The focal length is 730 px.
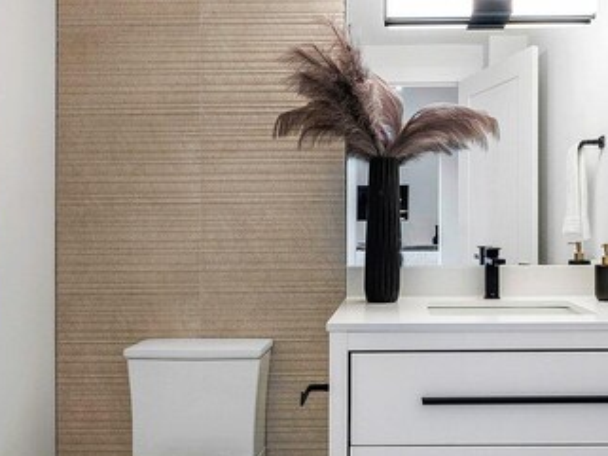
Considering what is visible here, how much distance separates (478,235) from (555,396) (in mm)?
756

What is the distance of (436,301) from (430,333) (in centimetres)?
60

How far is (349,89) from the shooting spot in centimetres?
215

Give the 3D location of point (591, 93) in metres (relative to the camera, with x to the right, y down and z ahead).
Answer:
(0.92, -0.43, 2.24)

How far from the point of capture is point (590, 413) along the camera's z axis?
1615 millimetres

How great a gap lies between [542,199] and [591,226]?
18cm

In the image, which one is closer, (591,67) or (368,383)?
(368,383)

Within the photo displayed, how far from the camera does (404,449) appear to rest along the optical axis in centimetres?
167

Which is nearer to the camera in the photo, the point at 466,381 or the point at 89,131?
the point at 466,381

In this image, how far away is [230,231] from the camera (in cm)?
244

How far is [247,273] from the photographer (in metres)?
2.43

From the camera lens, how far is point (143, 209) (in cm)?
247

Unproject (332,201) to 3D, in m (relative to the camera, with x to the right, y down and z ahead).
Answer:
(0.10, -0.09, 2.41)

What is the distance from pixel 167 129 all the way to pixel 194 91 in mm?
154

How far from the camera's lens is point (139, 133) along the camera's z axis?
8.11 ft

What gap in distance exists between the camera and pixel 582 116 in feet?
7.33

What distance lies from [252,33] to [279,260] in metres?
0.76

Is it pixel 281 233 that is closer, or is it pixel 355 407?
pixel 355 407

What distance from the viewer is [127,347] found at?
97.0 inches

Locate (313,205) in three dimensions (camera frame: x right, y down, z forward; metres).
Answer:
(0.03, -0.08, 2.41)

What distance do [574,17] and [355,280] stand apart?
111 cm
